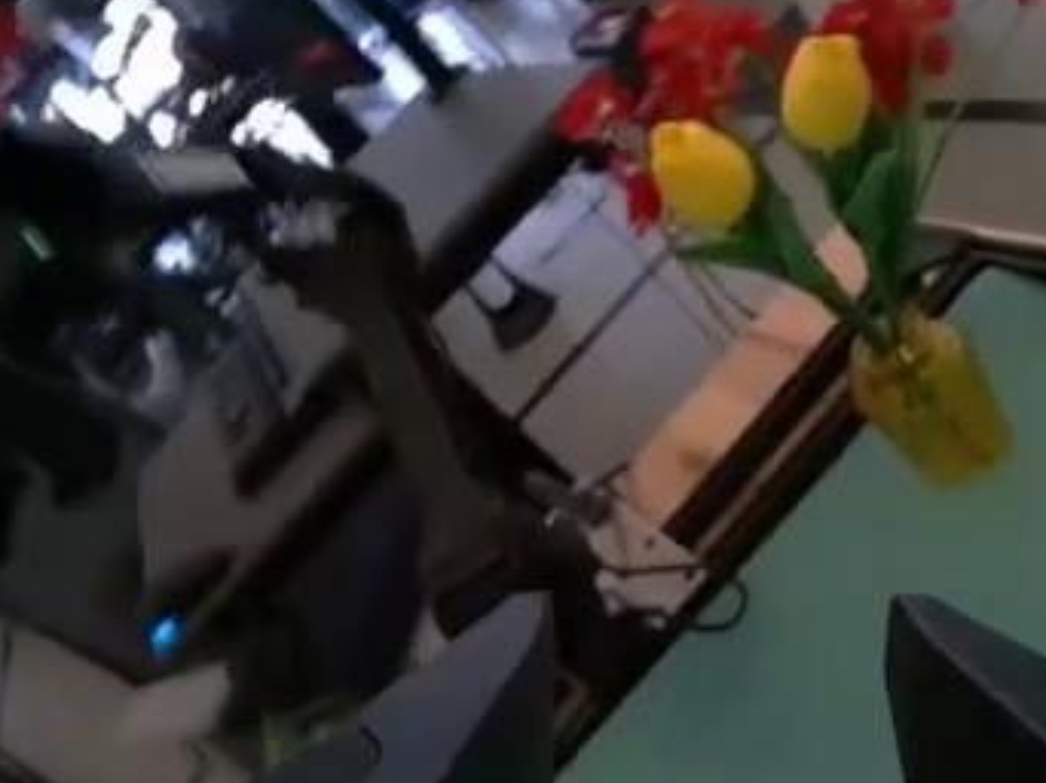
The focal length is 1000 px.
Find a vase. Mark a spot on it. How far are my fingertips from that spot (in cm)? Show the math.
Where the fingertips would meet: at (732, 631), depth ~ 10.9 cm
Vase: at (922, 393), depth ~ 55.6 cm
Forward = object depth - fingertip depth = 55.6 - 10.9 = 44.7 cm
Right of the fingertips ~ 14.9 cm
Down from the fingertips ~ -5.7 cm
Distance = sqrt(forward**2 + right**2 + down**2) = sqrt(44.7**2 + 14.9**2 + (-5.7)**2) = 47.5 cm
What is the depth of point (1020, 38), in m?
2.460
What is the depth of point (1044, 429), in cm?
57.1
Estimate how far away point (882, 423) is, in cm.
57.8
